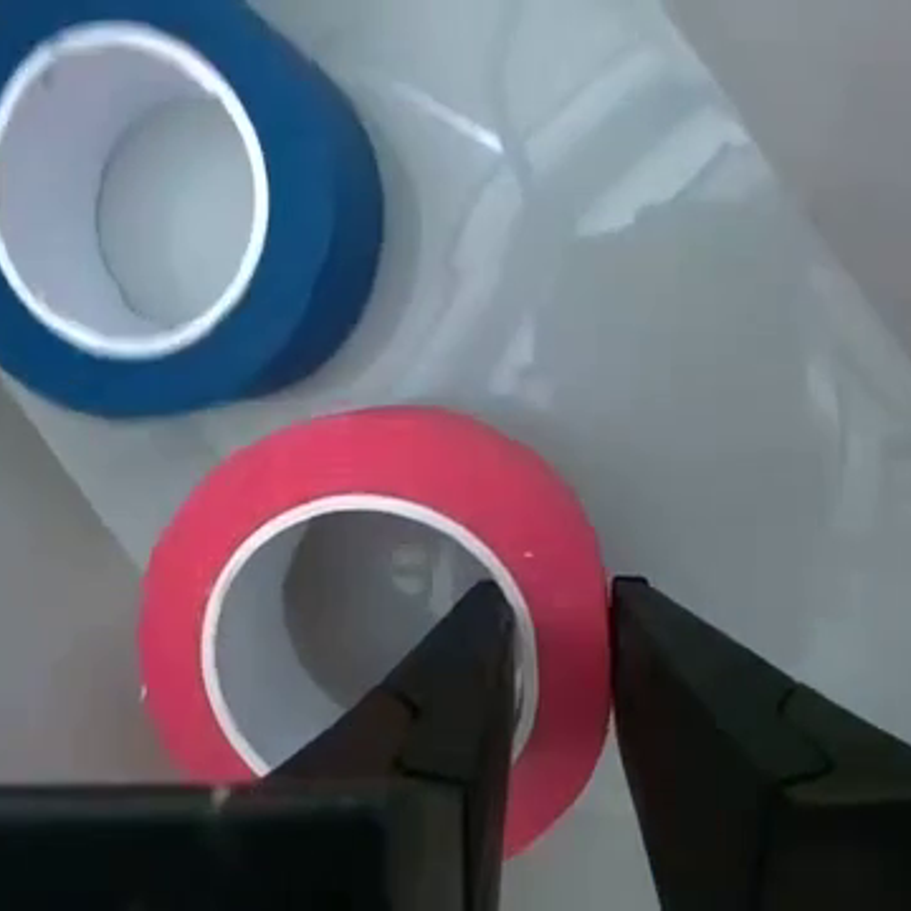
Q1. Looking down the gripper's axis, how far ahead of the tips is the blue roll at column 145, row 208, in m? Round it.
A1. 0.04 m along the approach axis.

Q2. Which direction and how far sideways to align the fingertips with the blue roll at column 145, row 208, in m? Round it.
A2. I'd say 0.06 m to the left.

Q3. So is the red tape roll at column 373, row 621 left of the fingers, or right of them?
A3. Left, judging by the image.

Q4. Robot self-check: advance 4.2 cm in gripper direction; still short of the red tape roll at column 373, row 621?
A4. no

